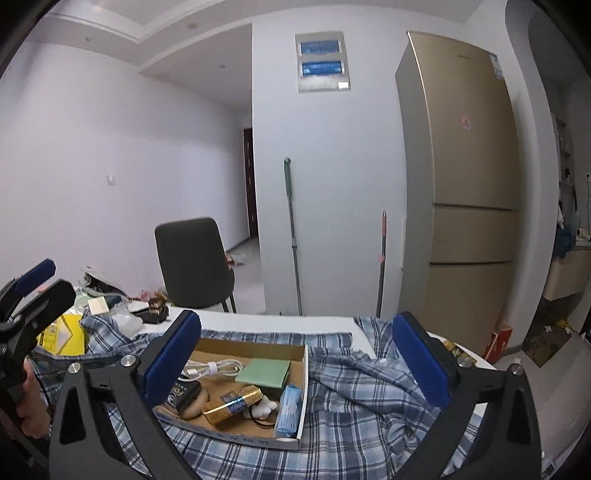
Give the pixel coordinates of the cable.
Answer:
(214,369)

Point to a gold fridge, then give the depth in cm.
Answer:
[465, 192], 71.7 cm

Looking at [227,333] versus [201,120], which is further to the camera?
[201,120]

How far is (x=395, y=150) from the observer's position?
117.8cm

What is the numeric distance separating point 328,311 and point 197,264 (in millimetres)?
934

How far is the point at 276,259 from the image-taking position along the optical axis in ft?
4.99

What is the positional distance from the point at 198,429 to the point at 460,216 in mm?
1043

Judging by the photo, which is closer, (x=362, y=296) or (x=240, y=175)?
(x=362, y=296)

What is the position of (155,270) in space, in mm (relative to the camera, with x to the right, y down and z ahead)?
(-1422, 247, 2007)

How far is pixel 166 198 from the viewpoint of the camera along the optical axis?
2135mm

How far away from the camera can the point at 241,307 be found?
2.06 metres

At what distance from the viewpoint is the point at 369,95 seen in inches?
43.73

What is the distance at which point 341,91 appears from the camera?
1.14 metres

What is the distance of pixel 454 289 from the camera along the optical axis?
833 mm

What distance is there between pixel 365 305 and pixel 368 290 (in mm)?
120

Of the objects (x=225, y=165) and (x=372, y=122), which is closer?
(x=372, y=122)

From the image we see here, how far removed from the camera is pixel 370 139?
47.06 inches

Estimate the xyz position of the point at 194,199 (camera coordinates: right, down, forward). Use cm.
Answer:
(-127.1, -59.2, 263.6)

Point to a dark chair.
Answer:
[192, 262]

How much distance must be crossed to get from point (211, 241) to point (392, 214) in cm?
105.1
